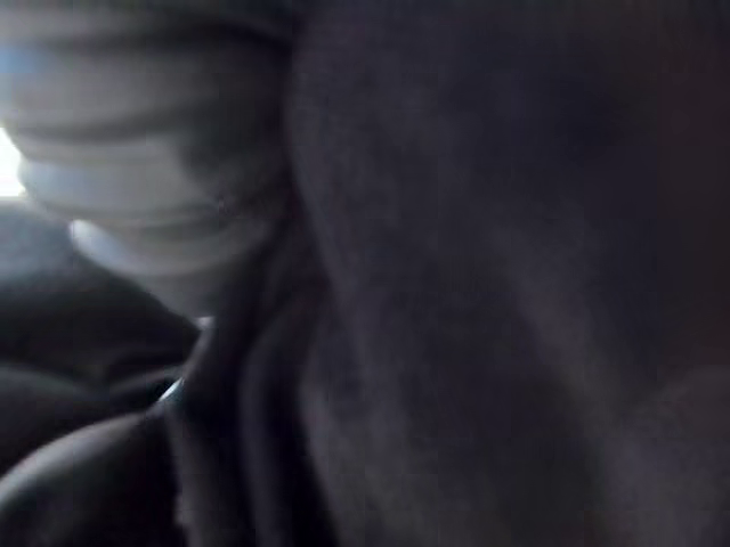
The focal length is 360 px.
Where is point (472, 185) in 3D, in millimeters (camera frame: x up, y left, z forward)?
(16, -19, 56)

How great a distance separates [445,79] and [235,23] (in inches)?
1.32

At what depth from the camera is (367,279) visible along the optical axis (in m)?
0.058

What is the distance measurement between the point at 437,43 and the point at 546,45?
0.053 ft

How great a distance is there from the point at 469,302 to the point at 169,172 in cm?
5.2

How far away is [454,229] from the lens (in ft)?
0.184

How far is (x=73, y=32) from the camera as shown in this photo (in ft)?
0.161

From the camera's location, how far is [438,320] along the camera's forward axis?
2.14 inches

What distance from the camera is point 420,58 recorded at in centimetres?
5.7

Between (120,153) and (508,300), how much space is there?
0.213 ft

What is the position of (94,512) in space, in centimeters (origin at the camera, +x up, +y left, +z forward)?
(-3.8, 4.3, 6.2)

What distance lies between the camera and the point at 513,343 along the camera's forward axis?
52mm

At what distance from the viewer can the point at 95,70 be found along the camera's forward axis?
0.052m

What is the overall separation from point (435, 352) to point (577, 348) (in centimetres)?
1.9

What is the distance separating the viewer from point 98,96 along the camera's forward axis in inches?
2.10

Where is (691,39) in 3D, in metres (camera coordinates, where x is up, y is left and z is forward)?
(0.035, -0.048, 0.049)

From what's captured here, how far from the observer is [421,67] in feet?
0.189

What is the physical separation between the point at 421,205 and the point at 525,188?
15 millimetres
